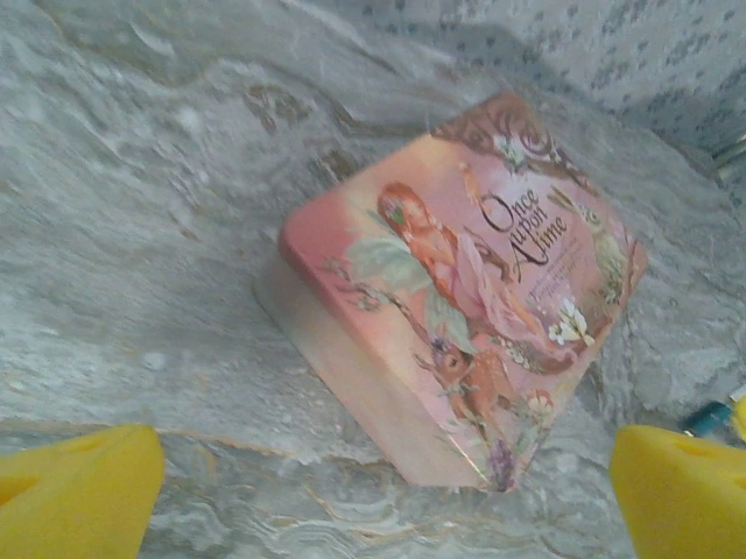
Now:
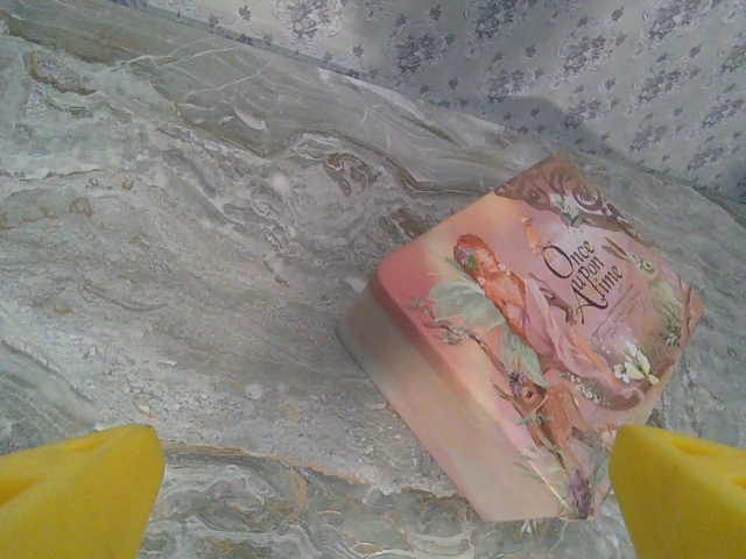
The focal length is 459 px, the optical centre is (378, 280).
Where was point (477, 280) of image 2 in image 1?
[403, 235]
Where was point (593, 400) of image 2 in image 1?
[524, 365]
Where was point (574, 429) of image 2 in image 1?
[500, 397]
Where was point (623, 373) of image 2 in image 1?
[557, 334]
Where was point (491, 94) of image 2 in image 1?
[442, 19]
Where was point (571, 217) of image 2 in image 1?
[516, 163]
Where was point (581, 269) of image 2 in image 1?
[522, 222]
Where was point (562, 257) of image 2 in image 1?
[502, 209]
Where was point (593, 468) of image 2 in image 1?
[518, 438]
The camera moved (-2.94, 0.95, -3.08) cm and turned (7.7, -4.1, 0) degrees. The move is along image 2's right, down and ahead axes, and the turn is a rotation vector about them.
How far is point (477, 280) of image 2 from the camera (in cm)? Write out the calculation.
Same point in image 1: (403, 235)
Lens distortion: small
Corrected for the turn = (403, 235) rotated by (-7.7, 4.1, 0) degrees = (436, 297)
Parallax in x = 436 - 477 = -41 px
Pixels from centre = 436 - 378 = 58 px
Depth = (focal length × move right - pixels from centre × move ahead) / parallax = (459 × (-2.94) - 58 × (-3.08)) / (-41) = (-1349.46 - (-178.64)) / (-41) = -1170.82 / (-41) = 28.6 cm
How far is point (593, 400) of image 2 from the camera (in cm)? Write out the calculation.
Same point in image 1: (524, 365)
Lens distortion: small
Corrected for the turn = (524, 365) rotated by (-7.7, 4.1, 0) degrees = (567, 434)
Parallax in y = 434 - 400 = 34 px
Pixels from centre = 434 - 280 = 154 px
Depth = (focal length × move down - pixels from centre × move ahead) / parallax = (459 × 0.95 - 154 × (-3.08)) / 34 = (436.05 - (-474.32)) / 34 = 910.37 / 34 = 26.8 cm
